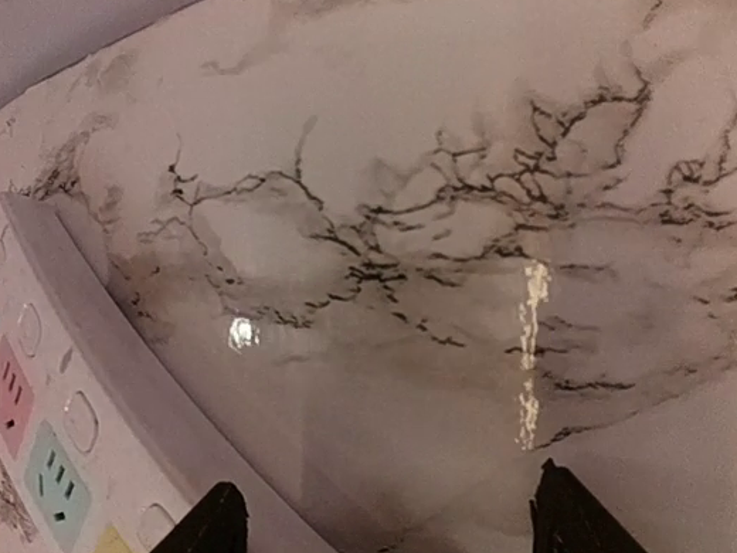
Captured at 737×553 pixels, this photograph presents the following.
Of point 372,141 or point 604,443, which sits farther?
point 372,141

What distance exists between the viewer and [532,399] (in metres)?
0.103

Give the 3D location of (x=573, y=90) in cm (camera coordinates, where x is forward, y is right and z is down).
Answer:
(10.6, 5.0, -4.5)

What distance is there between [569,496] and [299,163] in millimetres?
108

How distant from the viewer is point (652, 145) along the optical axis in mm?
97

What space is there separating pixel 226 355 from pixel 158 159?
0.250 feet

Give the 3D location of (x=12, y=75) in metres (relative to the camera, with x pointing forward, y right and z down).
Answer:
(0.223, -0.215, -0.118)

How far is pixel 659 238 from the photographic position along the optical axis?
0.312 ft

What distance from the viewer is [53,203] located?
0.190 metres

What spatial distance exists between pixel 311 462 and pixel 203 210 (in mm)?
83

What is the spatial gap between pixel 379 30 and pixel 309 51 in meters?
0.023

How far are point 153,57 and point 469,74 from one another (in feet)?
0.431

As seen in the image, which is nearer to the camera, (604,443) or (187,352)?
(604,443)

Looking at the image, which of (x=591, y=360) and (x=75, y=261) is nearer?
(x=591, y=360)

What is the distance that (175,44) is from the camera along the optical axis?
168 mm

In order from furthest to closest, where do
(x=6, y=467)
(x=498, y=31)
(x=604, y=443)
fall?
(x=6, y=467) > (x=498, y=31) > (x=604, y=443)

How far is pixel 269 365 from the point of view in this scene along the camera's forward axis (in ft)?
0.431

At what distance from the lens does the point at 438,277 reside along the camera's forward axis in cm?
11.5

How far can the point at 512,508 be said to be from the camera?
101mm

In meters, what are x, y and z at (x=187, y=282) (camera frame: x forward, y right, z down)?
(0.147, -0.057, 0.002)

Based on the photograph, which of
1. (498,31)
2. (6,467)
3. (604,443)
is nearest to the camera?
(604,443)

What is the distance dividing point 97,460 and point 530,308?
12.1cm

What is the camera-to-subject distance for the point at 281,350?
0.427 feet
